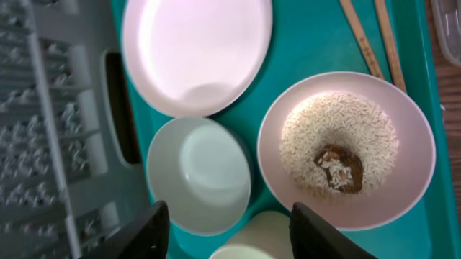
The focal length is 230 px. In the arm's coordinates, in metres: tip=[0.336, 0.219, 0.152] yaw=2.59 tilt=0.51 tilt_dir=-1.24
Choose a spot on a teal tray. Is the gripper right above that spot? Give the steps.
Teal tray: pixel (314, 47)
Spot straight below the gripper: (287, 150)
Error right in the picture ≈ 0.019 m
Error up in the picture ≈ 0.096 m
Picture right, in the arm's axes = (cos(yaw), sin(yaw)) = (cos(2.59), sin(2.59)) = (-0.852, 0.524)
Picture up, in the arm's axes = (-sin(yaw), cos(yaw)) = (-0.524, -0.852)
Move = error right × picture right + error up × picture up = 0.019 × (-0.852, 0.524) + 0.096 × (-0.524, -0.852) = (-0.066, -0.072) m
Goal = tip + move = (0.336, 0.219) + (-0.066, -0.072) = (0.270, 0.147) m
Length of the move = √((-0.066)² + (-0.072)²) = 0.098 m
Lined up (within 0.02 m)? 0.098 ≥ 0.02, so no
